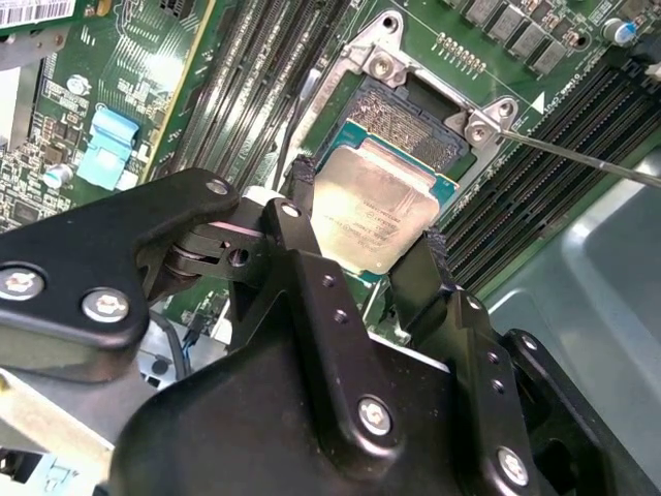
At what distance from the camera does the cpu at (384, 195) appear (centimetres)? about 14 centimetres
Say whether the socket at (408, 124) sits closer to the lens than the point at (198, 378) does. nope
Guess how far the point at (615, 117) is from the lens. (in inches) about 6 inches
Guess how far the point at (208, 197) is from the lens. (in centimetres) about 10 centimetres
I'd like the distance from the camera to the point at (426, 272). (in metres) about 0.14 metres
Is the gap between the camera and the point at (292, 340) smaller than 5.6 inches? yep
